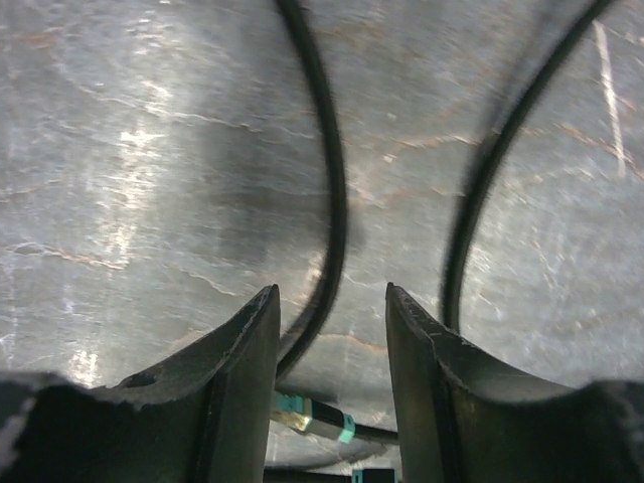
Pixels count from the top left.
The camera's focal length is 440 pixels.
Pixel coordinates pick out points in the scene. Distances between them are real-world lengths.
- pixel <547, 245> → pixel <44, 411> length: 19.1cm
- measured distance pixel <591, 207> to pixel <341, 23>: 12.8cm
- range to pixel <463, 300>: 18.8cm
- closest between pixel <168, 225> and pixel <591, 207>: pixel <168, 225>
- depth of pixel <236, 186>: 15.1cm
